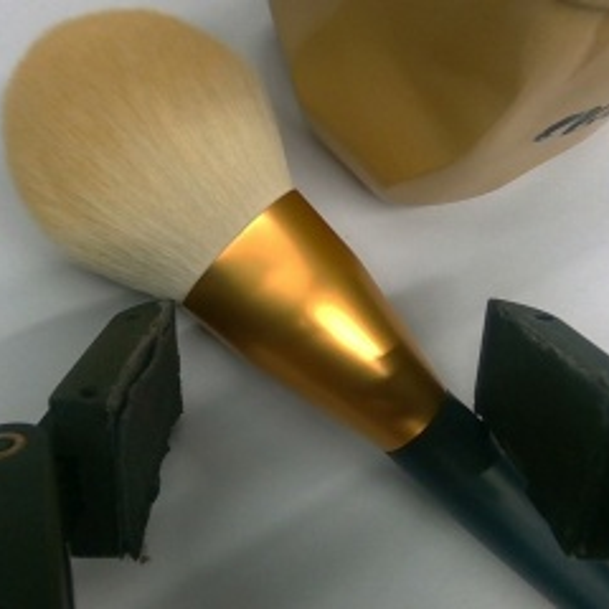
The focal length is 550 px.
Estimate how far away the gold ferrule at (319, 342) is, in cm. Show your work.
Real size ≈ 2.4 cm
Edges: (284, 378), (376, 287)
Size in the image = √((376 - 284)² + (378 - 287)²) = 129 px
Distance from the camera = focal length × real size / size in the image = 550 × 2.4 / 129 = 10.2 cm
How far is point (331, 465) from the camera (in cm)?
11.2
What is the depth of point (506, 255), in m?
0.124
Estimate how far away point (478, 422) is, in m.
0.092
